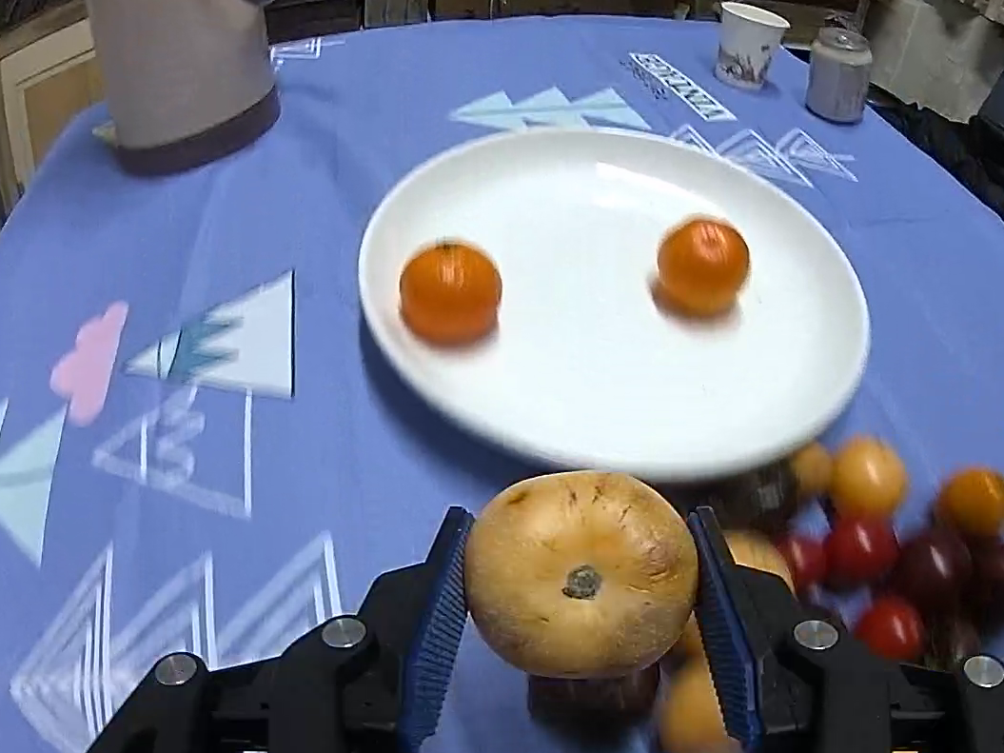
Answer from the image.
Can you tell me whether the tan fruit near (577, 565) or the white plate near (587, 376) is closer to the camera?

tan fruit

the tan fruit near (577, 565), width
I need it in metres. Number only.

0.042

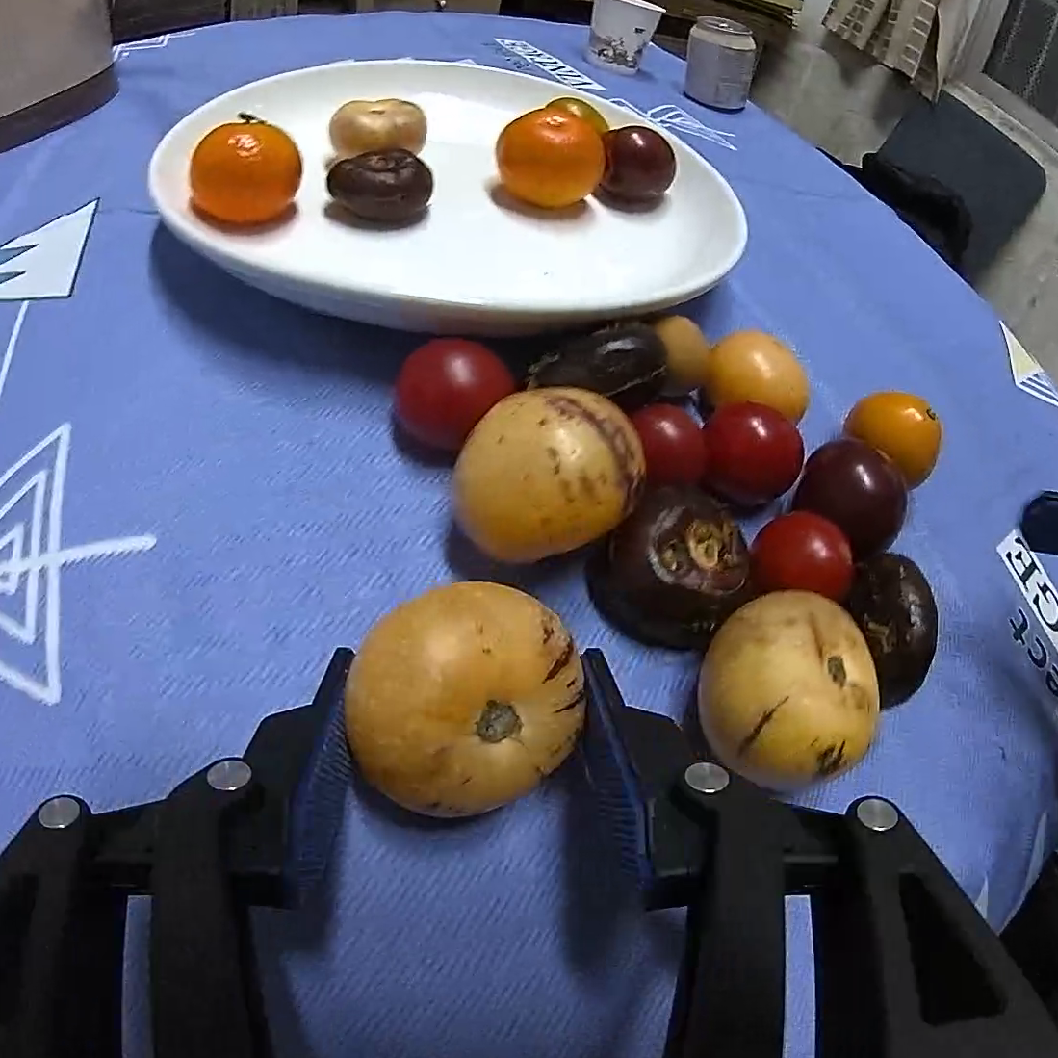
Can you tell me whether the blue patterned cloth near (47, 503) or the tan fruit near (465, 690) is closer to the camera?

tan fruit

